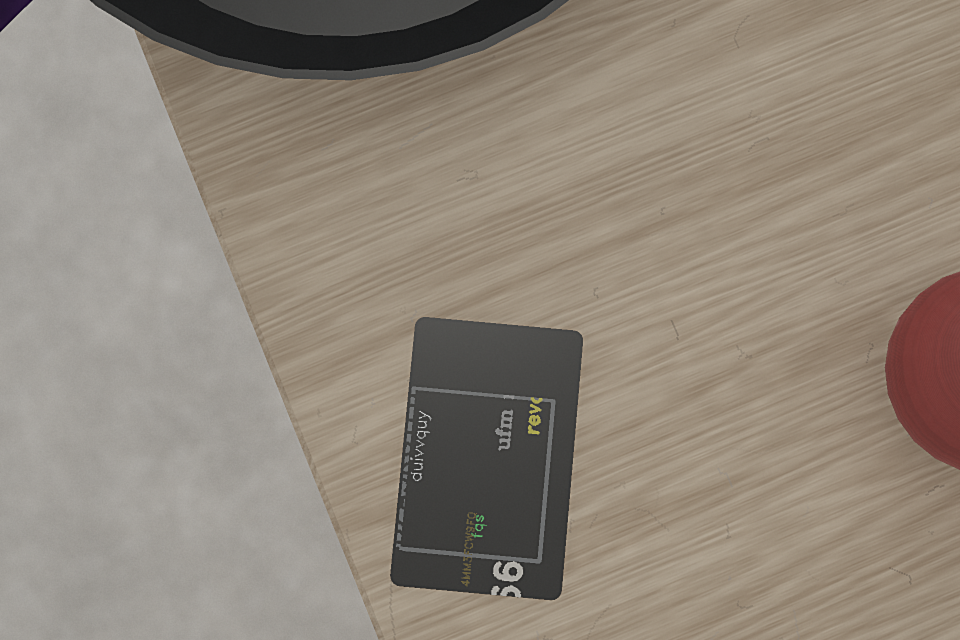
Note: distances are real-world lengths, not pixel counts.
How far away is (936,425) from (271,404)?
972mm

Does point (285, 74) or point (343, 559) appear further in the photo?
point (343, 559)

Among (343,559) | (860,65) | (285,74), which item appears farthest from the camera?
(343,559)

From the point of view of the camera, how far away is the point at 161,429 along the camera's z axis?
1581 mm

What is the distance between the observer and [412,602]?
2.266 feet

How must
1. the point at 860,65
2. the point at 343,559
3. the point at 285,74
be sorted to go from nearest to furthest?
the point at 285,74 < the point at 860,65 < the point at 343,559

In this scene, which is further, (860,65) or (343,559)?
(343,559)

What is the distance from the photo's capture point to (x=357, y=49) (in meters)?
0.700

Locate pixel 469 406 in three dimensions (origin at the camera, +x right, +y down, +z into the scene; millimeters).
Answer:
(-3, 27, 701)

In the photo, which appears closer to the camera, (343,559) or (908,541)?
(908,541)

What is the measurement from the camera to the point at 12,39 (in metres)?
1.633

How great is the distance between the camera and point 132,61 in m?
1.630

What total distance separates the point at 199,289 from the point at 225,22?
90.0 centimetres

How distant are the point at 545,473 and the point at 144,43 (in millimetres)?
193

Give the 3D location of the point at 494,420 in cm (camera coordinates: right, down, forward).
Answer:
(0.5, 3.2, 70.0)

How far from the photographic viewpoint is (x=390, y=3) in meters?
0.721

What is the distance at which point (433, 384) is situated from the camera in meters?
0.702

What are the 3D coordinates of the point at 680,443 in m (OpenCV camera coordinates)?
(0.064, 0.039, 0.700)

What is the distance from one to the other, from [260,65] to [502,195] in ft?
0.302

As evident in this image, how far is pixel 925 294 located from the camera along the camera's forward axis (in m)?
0.669

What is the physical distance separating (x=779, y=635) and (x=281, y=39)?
0.807ft

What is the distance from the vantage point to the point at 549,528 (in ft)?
2.277

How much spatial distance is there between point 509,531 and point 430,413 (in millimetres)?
45
